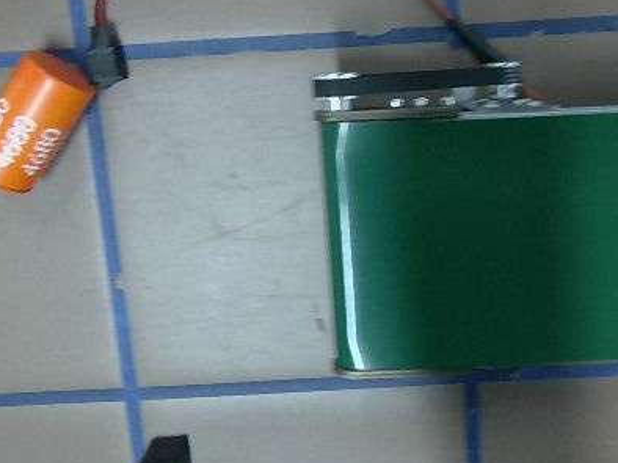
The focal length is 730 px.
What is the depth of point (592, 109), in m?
0.393
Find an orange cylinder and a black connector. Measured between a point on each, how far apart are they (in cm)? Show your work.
Orange cylinder: at (38, 109), depth ≈ 42.4 cm
Black connector: at (104, 57), depth ≈ 44.7 cm
Gap in the image plane ≈ 4.6 cm
Depth gap = 44.7 − 42.4 = 2.3 cm
Straight-line distance = √(gap in the image plane² + depth gap²) = √(4.6² + 2.3²) = 5.1 cm
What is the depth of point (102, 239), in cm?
48.2
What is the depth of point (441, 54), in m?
0.456
